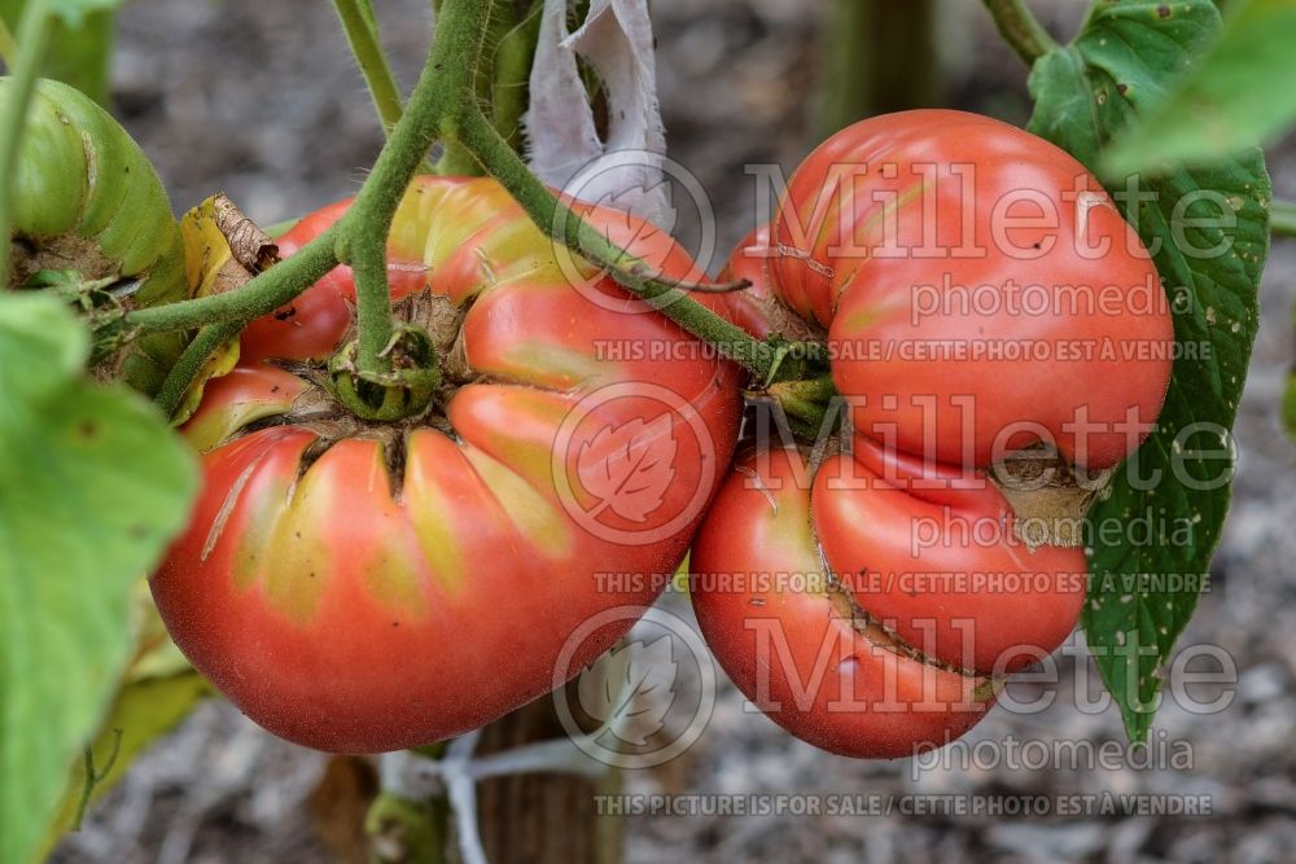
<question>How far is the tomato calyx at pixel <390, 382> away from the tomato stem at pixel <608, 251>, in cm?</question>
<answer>4.3 centimeters</answer>
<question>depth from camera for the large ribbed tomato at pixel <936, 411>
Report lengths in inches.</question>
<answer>14.3 inches</answer>
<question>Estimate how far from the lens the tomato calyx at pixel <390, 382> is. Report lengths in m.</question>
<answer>0.357 meters</answer>
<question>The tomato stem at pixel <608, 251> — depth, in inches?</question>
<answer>14.1 inches</answer>
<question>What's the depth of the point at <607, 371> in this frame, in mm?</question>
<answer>365 millimeters</answer>
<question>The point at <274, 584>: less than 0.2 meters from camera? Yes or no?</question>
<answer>no</answer>
